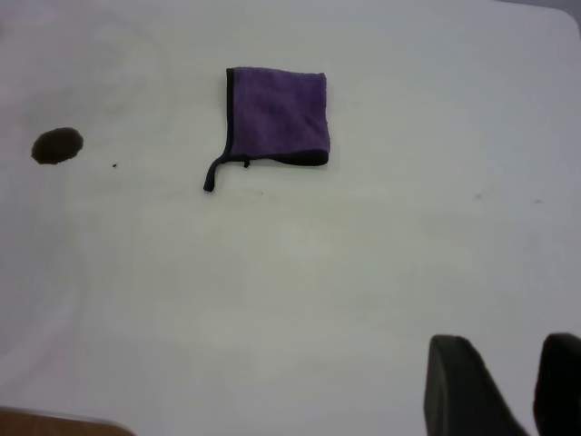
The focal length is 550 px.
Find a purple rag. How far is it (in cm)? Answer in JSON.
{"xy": [277, 116], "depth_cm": 59.3}
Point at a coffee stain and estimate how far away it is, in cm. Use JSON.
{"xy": [57, 145], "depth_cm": 57.4}
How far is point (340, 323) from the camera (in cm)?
48.9
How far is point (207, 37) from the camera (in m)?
0.660
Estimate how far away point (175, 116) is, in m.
0.599
